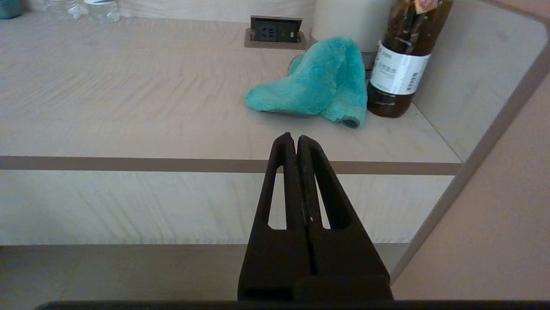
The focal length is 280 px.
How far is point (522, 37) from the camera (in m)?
0.257
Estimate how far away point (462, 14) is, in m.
0.325
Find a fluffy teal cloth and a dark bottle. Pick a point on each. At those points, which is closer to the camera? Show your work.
Fluffy teal cloth: pixel (321, 89), depth ≈ 35.3 cm
Dark bottle: pixel (415, 25), depth ≈ 30.8 cm
Depths: 30.8 < 35.3
Answer: dark bottle
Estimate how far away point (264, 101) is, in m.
0.358
